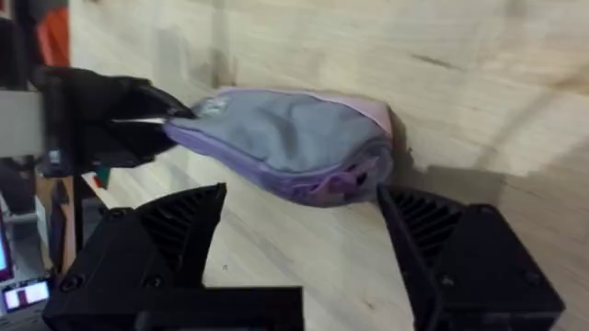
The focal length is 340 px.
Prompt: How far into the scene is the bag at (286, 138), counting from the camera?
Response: ~23.4 centimetres

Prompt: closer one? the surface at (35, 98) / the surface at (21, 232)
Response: the surface at (35, 98)

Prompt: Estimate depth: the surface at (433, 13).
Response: ~23.1 centimetres

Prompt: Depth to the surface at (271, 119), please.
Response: ~24.7 centimetres

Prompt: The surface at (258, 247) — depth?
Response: ~39.6 centimetres

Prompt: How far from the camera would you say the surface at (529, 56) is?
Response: ~19.8 centimetres

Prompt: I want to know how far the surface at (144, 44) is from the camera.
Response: ~51.8 centimetres

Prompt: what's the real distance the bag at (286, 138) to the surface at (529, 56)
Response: ~15.6 centimetres

